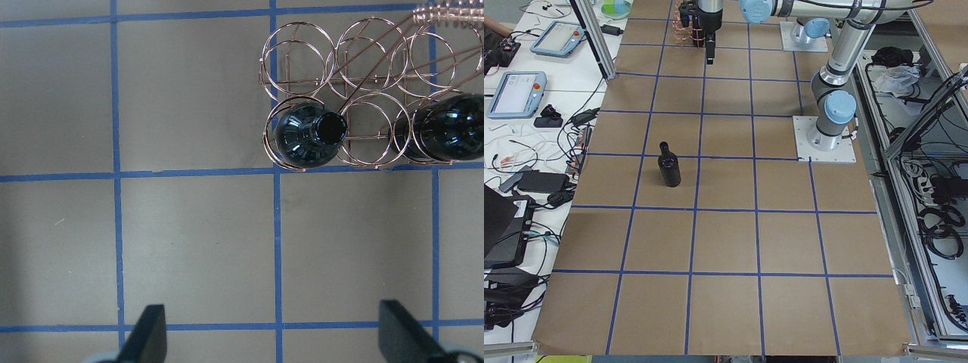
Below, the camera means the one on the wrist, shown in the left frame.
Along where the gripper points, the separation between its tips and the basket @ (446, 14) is 6.3 centimeters.
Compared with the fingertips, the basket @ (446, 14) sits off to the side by 11.0 centimeters right.
